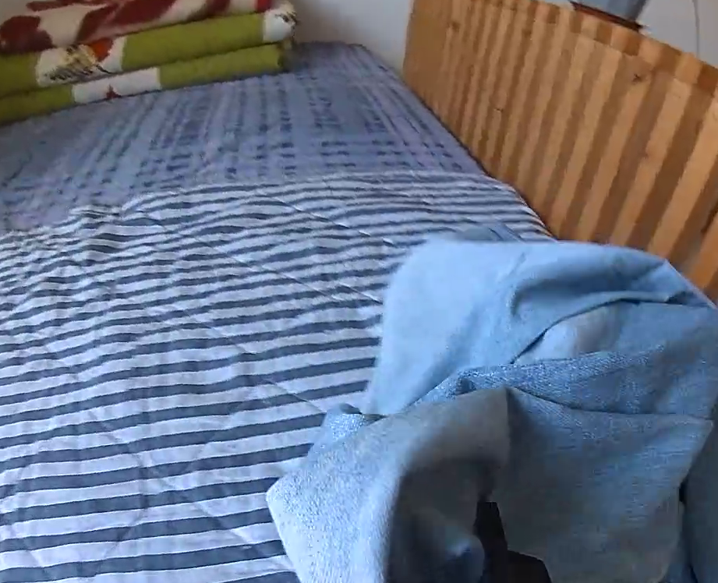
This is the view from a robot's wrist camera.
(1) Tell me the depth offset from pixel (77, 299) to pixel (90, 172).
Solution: about 25.9 cm
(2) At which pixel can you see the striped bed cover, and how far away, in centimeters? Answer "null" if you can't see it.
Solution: (83, 360), 35.2 cm
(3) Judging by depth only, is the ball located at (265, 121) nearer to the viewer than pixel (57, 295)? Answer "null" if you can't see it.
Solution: null
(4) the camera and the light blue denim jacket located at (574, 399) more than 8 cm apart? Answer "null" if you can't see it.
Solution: yes
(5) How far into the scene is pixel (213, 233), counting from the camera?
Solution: about 49.5 cm
